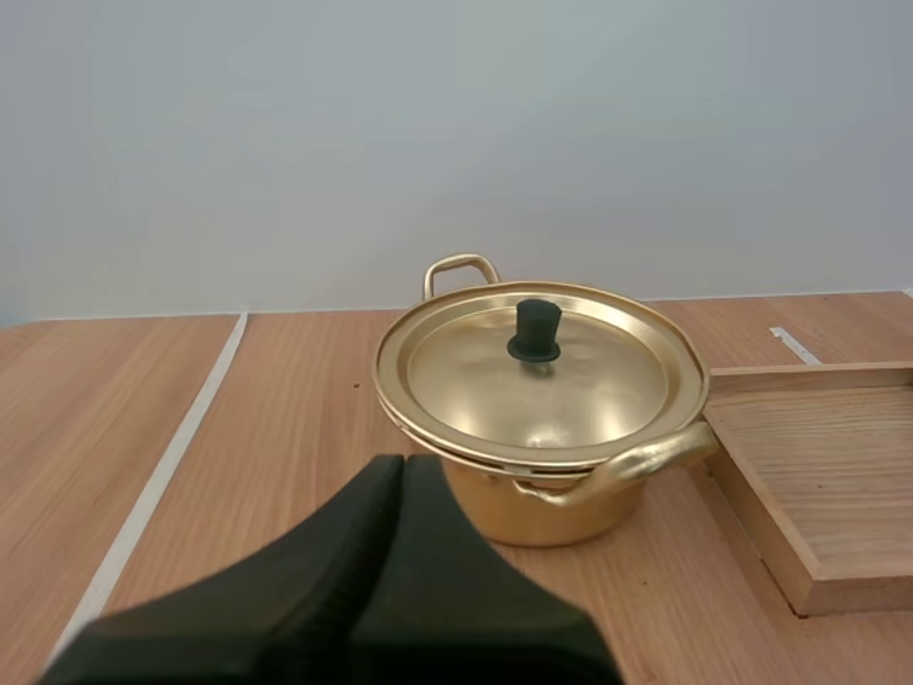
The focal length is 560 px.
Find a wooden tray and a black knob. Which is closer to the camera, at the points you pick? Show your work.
Wooden tray: pixel (813, 471), depth ~ 30.8 cm
Black knob: pixel (534, 343), depth ~ 27.9 cm
Compare the depths: 27.9 < 30.8
Closer to the camera: black knob
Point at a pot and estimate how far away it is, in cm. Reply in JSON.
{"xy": [557, 393], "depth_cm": 26.1}
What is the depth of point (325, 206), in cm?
44.8
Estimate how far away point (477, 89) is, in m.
0.410
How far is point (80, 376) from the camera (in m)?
0.408
